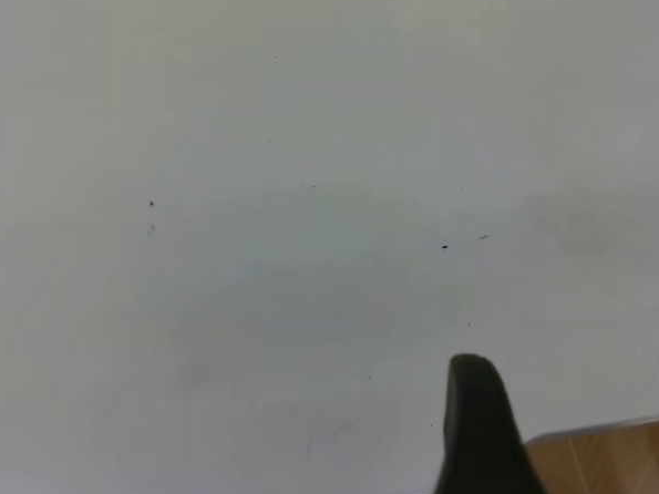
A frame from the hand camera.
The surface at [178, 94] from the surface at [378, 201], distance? roughly 182 mm
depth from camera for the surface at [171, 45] roughly 556 mm
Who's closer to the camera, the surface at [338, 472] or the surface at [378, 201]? the surface at [338, 472]
